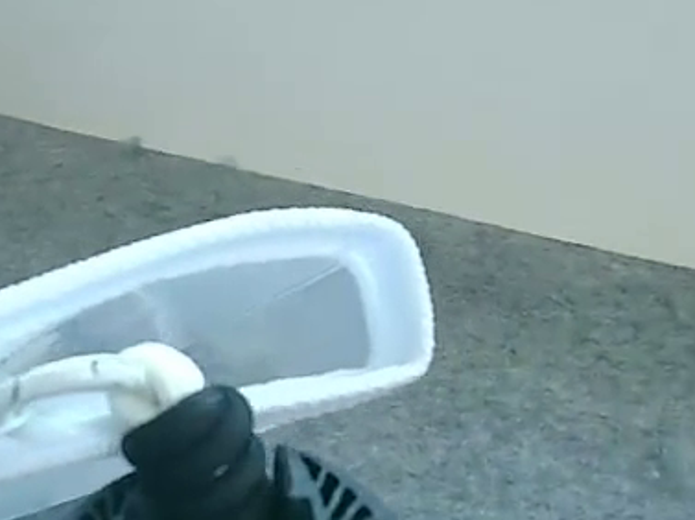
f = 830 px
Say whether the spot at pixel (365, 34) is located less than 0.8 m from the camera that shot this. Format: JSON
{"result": true}
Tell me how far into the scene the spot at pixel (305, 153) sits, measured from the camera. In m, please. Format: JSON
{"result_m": 0.475}
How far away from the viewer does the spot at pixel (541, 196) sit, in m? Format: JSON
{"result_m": 0.464}
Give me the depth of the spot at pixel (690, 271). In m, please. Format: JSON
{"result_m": 0.444}
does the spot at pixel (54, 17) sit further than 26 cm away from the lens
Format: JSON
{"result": true}
